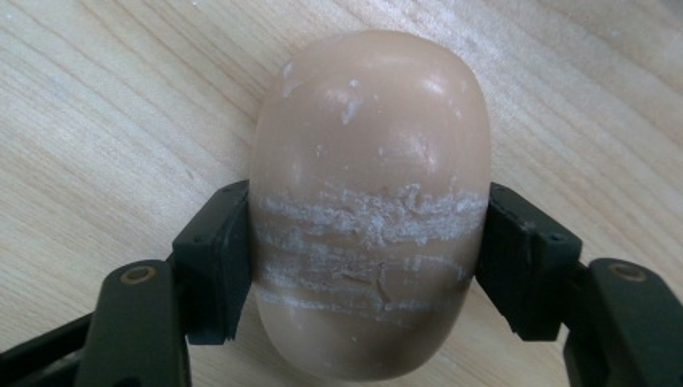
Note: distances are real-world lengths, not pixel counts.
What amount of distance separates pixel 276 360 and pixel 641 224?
12.7cm

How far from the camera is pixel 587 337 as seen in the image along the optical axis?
0.066 metres

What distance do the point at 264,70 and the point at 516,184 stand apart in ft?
0.259

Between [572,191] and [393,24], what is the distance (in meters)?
0.072

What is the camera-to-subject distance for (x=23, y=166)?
0.099 m

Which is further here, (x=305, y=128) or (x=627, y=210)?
(x=627, y=210)

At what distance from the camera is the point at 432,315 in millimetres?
81

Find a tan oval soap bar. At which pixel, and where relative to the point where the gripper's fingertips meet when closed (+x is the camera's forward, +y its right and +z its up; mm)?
[371,200], offset (-42, -3, 7)

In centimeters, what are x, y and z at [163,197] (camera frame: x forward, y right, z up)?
(10.3, -5.2, -0.1)

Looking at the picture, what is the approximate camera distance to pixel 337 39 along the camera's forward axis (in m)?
0.071

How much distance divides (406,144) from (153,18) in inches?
2.84

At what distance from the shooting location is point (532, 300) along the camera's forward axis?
0.072 m

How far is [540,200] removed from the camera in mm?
105

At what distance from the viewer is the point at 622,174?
0.103 meters

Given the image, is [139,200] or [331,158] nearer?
[331,158]

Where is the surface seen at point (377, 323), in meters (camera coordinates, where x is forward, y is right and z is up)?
(0.079, 0.009, -0.029)

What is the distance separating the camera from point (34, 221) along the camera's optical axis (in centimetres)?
10.4

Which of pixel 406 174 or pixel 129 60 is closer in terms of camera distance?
pixel 406 174
